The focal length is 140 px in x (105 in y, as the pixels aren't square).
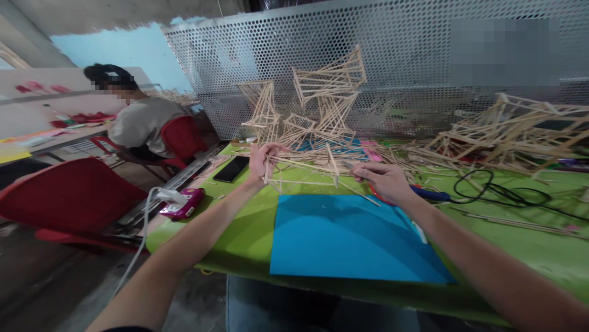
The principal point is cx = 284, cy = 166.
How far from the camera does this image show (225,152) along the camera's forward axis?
63.8 centimetres

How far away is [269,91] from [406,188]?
0.504m

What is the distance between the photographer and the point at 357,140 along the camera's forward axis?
2.154ft

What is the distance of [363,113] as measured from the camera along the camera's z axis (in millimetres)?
714

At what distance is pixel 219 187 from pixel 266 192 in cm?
15.7

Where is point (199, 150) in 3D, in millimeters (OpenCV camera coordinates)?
(-953, -232, 1615)

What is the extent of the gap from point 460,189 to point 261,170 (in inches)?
21.81

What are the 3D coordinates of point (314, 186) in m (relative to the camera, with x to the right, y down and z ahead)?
(0.089, 0.080, 0.426)

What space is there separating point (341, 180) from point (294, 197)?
16.1 cm

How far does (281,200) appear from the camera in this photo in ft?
1.287

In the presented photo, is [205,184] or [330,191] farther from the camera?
[205,184]

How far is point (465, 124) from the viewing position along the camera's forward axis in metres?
0.501

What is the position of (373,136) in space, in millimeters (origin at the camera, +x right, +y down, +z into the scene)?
(407, -184, 664)

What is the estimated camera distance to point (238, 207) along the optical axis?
1.028 ft

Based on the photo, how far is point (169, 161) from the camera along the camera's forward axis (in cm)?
135.3

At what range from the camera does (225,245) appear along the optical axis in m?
0.300

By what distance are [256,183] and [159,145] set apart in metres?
1.342

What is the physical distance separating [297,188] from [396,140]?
54.9 centimetres

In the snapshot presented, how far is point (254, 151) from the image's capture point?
0.297m
